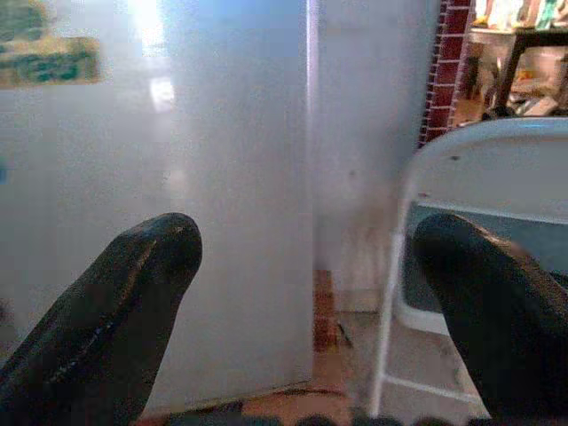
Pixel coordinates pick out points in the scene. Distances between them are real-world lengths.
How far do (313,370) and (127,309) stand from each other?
75.6 cm

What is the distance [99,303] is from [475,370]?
7.8 centimetres

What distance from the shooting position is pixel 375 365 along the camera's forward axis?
696mm

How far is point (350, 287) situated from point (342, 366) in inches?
15.24

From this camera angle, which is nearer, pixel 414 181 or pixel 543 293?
pixel 543 293

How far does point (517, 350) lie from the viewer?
6.6 centimetres

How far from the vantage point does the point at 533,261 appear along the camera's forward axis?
74 millimetres

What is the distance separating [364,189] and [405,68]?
0.311 m

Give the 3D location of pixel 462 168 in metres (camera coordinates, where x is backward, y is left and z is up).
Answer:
(-0.499, -0.246, 0.062)

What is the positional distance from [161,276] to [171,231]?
12 mm

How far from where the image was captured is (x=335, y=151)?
92.5 centimetres

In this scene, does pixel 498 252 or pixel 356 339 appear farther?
pixel 356 339

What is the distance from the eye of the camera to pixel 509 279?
2.74 inches

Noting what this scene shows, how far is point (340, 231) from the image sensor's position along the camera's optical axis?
102.8 centimetres

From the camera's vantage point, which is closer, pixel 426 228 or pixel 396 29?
pixel 426 228

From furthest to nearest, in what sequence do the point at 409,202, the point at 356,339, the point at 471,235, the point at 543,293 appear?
the point at 356,339 > the point at 409,202 > the point at 471,235 > the point at 543,293

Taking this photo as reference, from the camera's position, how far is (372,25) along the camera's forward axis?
0.828 metres

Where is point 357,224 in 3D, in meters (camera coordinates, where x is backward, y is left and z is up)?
(-1.014, -0.199, -0.032)

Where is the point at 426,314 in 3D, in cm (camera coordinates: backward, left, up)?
(-64.6, -25.2, -18.3)

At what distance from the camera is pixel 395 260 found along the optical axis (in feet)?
2.179

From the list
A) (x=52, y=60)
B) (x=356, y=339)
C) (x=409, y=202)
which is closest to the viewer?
(x=52, y=60)

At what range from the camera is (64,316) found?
2.45 inches

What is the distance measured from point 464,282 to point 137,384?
2.90 inches
